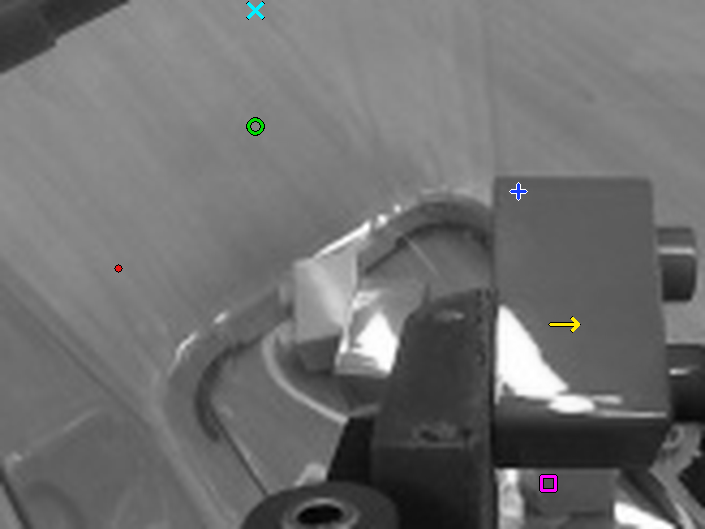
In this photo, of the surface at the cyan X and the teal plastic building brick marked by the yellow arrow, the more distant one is the surface at the cyan X.
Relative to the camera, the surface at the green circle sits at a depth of 276mm.
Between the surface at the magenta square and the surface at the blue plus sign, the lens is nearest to the surface at the blue plus sign.
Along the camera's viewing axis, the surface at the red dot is 281mm out.
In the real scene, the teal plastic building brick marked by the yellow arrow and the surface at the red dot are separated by 200mm, point to point.
